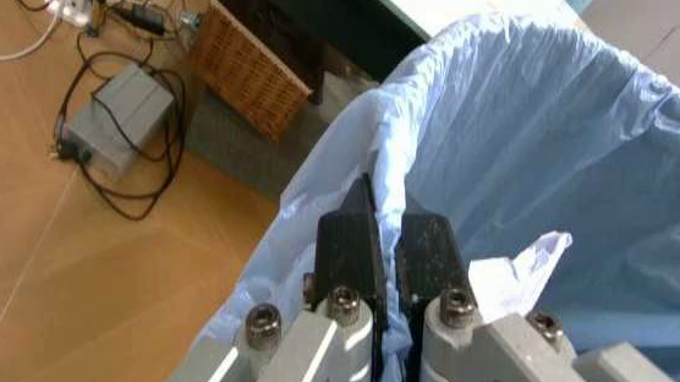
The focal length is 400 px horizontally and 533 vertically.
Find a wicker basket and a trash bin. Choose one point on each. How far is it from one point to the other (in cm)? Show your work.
Wicker basket: pixel (234, 63), depth ≈ 100.3 cm
Trash bin: pixel (522, 127), depth ≈ 20.4 cm
Offset across the image ≈ 43.6 cm
Depth offset = 100.3 - 20.4 = 79.9 cm
Straight-line distance = √(offset across the image² + depth offset²) = √(43.6² + 79.9²) = 91.0 cm
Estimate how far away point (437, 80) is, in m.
0.16
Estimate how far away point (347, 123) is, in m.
0.14
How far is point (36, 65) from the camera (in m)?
0.94
